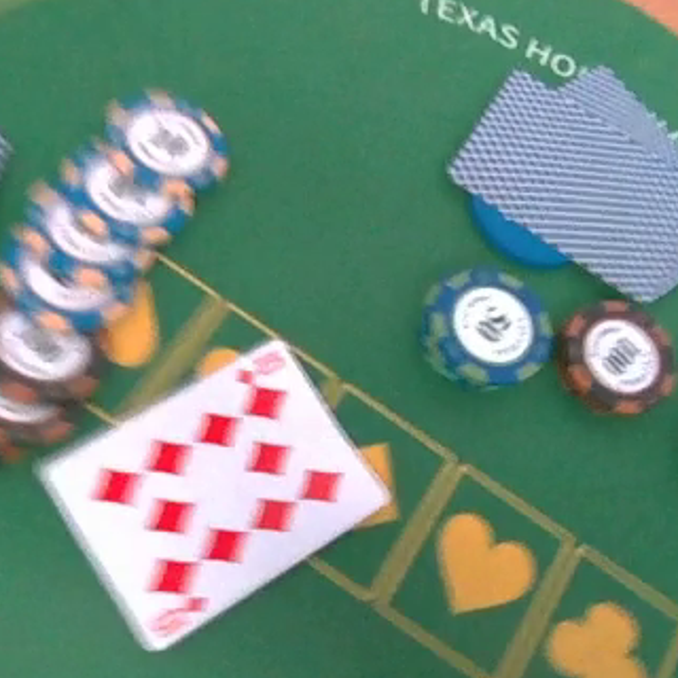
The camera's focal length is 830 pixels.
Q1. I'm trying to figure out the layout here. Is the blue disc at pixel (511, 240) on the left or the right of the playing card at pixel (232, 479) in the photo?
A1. Right.

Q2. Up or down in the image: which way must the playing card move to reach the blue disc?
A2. Up.

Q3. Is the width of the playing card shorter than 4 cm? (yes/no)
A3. No.

